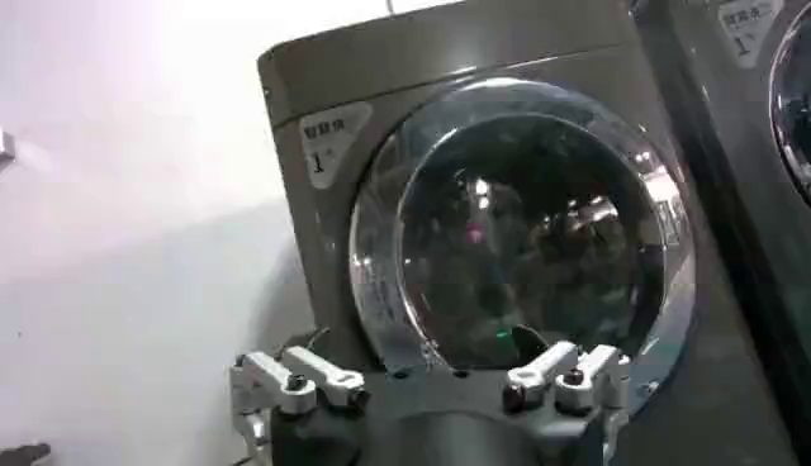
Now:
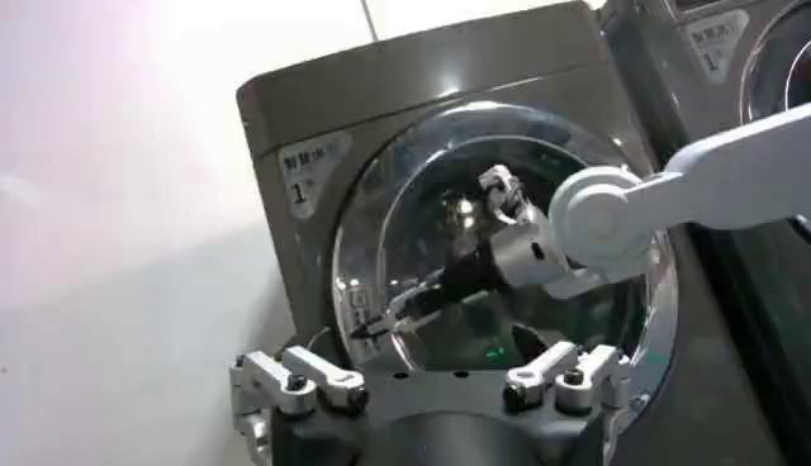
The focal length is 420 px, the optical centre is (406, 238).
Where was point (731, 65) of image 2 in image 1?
[763, 49]
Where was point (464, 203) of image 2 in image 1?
[480, 182]
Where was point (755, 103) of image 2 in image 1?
[786, 90]
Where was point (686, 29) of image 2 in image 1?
[717, 10]
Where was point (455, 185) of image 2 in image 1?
[473, 163]
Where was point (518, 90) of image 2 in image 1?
[539, 68]
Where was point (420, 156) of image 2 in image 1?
[439, 130]
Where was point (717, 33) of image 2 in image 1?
[750, 16]
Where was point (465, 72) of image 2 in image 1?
[485, 48]
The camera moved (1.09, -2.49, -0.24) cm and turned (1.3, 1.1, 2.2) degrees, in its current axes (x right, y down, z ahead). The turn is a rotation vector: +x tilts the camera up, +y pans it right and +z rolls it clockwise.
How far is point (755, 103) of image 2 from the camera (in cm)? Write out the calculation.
Match in image 1: (786, 90)
Lens distortion: small
Corrected for the turn = (786, 90) rotated by (-1.3, -1.1, -2.2) degrees = (763, 89)
Shift in y = 89 - 103 = -14 px
Pixels from centre = 89 - 238 = -149 px
Depth = (focal length * move down - pixels from centre * move ahead) / shift = (420 * (-2.49) - (-149) * (-0.24)) / (-14) = (-1045.8 - 35.76) / (-14) = -1081.56 / (-14) = 77.3 cm
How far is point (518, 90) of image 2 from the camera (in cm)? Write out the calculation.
Match in image 1: (539, 68)
Lens distortion: small
Corrected for the turn = (539, 68) rotated by (-1.3, -1.1, -2.2) degrees = (523, 75)
Shift in y = 75 - 90 = -15 px
Pixels from centre = 75 - 238 = -163 px
Depth = (focal length * move down - pixels from centre * move ahead) / shift = (420 * (-2.49) - (-163) * (-0.24)) / (-15) = (-1045.8 - 39.12) / (-15) = -1084.92 / (-15) = 72.3 cm
